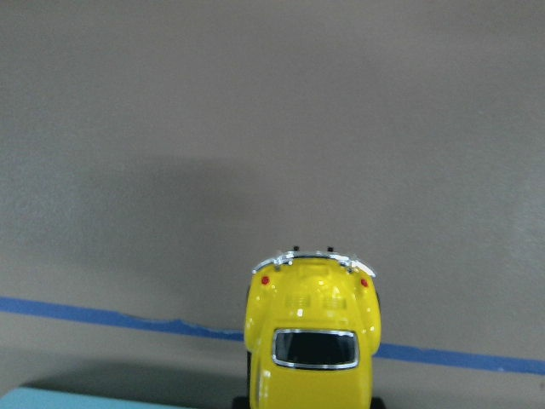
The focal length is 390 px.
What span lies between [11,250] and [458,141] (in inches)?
10.39

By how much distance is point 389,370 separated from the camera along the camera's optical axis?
0.237 meters

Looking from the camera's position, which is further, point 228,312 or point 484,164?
point 228,312

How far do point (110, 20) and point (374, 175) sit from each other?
16.2cm

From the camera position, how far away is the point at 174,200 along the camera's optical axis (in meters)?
0.223

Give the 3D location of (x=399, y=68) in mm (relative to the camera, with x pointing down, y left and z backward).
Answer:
(-69, -65, -202)

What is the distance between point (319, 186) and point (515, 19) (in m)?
0.127

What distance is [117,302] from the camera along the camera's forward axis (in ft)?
0.781

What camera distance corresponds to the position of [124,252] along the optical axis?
0.758 feet

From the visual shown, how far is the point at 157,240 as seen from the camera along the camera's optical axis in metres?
0.228

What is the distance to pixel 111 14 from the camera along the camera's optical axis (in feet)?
0.670

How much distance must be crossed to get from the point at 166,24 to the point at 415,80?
0.132 metres

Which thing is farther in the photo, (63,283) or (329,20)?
(63,283)

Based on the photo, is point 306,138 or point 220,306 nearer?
point 306,138

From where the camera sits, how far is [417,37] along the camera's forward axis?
19.8 cm

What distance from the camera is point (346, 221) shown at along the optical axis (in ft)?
0.721

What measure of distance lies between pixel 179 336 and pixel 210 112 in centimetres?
13.5

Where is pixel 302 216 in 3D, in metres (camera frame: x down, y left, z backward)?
(0.007, -0.017, -0.221)

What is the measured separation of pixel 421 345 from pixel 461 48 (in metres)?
0.166

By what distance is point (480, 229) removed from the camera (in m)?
0.216

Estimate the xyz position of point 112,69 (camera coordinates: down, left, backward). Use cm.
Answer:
(-7.2, 8.6, -21.0)
